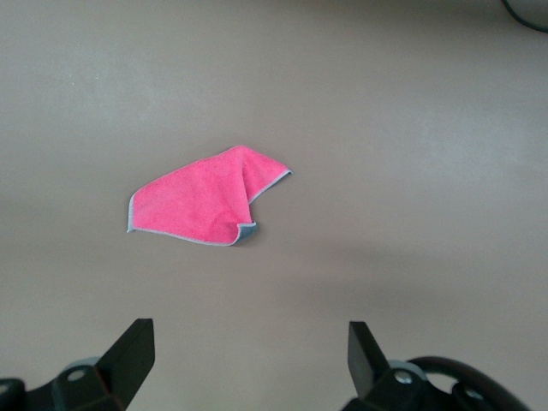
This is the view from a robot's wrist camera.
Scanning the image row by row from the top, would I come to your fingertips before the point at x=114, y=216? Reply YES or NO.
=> NO.
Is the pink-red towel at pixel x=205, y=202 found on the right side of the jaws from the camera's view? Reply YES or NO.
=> NO.
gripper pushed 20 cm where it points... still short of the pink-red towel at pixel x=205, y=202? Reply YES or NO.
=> YES.
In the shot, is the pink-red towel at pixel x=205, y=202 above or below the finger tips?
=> Above.
